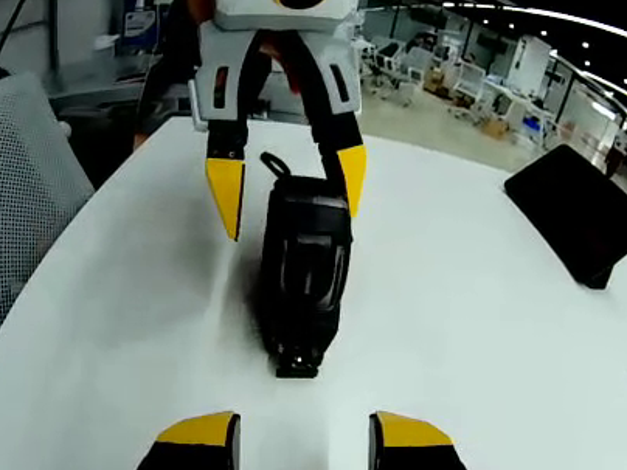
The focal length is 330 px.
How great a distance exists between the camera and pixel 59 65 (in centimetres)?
135.0

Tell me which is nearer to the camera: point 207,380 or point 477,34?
point 207,380

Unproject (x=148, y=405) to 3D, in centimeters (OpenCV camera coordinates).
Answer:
(-9.0, 9.2, 14.5)

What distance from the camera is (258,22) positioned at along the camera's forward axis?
6.06 inches

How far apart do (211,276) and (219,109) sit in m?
0.119

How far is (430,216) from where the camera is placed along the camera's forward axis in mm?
352

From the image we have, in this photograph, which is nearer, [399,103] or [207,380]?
[207,380]

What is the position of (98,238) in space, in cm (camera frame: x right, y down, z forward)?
(-18.4, 0.1, 23.9)

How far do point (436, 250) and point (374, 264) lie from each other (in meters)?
0.075

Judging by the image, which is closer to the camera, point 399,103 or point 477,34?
point 399,103

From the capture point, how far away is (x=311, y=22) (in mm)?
157

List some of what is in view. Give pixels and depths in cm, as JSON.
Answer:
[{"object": "blade hook", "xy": [297, 360], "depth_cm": 17.4}]

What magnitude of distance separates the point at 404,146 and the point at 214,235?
37.2 cm

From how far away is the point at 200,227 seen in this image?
274 millimetres

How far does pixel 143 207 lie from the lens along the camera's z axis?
0.283 meters

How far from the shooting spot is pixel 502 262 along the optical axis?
1.007ft

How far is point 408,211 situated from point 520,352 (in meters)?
0.192

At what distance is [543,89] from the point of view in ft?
13.303
